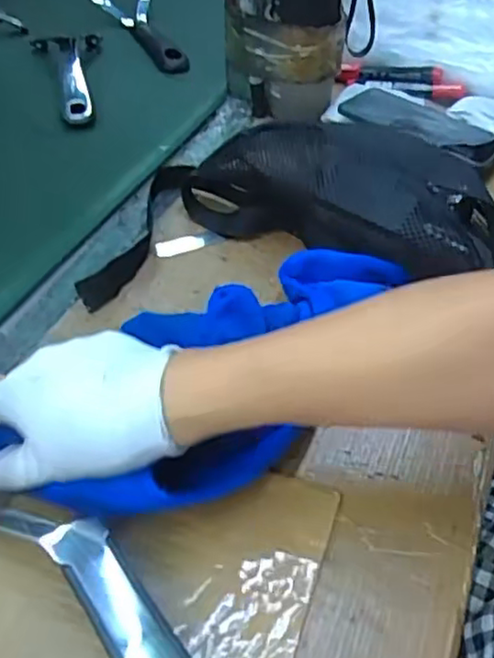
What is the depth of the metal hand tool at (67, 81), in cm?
77.2
